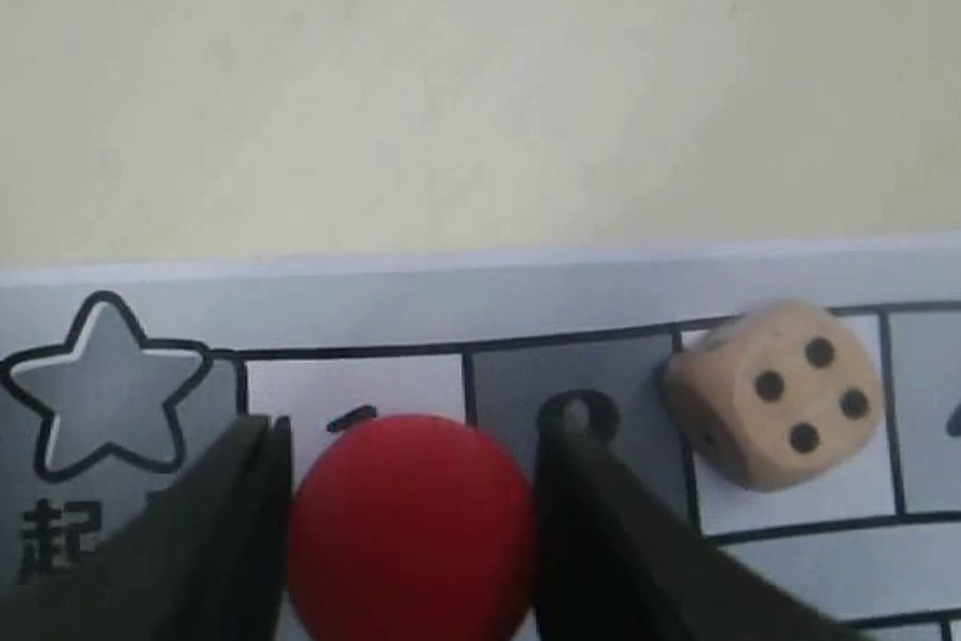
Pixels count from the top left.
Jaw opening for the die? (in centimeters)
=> 3.7 cm
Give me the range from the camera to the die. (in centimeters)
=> 15.5 cm
